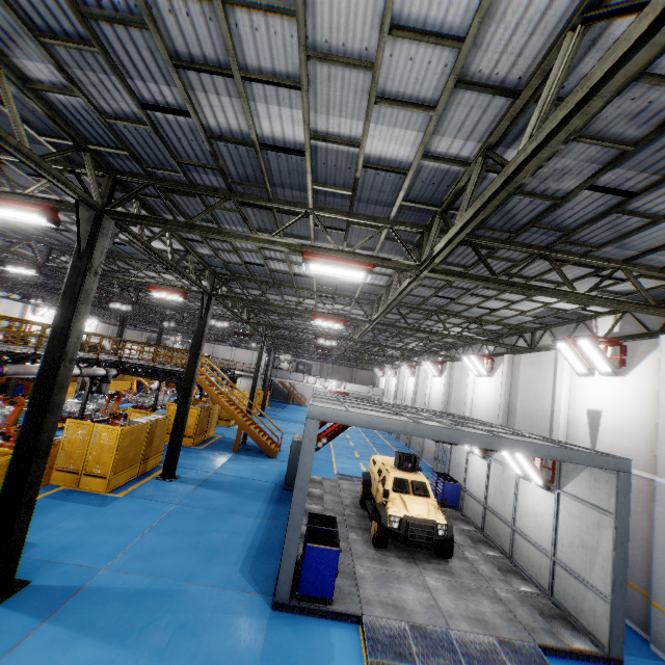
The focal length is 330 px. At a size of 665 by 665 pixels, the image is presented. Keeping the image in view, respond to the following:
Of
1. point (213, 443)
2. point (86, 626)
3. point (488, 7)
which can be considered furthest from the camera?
point (213, 443)

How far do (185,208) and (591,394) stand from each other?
14.6m

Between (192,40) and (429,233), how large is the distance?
563 centimetres

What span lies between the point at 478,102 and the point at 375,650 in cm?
970

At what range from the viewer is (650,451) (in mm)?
9328

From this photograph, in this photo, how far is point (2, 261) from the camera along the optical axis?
1490 cm

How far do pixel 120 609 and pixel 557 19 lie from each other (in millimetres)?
11424

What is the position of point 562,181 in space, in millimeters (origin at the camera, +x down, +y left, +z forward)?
(-2586, -3937, 5688)

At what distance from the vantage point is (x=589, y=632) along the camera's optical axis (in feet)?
26.6

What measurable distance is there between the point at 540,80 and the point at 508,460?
37.0 feet

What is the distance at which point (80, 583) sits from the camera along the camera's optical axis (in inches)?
283

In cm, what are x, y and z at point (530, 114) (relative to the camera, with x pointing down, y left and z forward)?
(-296, -270, 453)

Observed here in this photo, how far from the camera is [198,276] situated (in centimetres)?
1374

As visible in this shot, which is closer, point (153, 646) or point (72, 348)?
point (153, 646)

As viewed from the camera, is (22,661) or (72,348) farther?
(72,348)

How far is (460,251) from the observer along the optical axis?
29.6ft

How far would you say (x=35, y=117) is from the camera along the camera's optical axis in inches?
253

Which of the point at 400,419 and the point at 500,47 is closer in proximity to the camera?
the point at 500,47

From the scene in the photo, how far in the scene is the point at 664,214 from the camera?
609 centimetres

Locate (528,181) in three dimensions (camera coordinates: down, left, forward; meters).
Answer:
(-2.65, -3.44, 5.83)

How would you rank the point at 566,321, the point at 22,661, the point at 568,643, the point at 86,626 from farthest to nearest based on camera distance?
the point at 566,321, the point at 568,643, the point at 86,626, the point at 22,661

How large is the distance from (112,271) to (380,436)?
95.8 feet

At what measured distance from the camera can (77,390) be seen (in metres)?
29.5
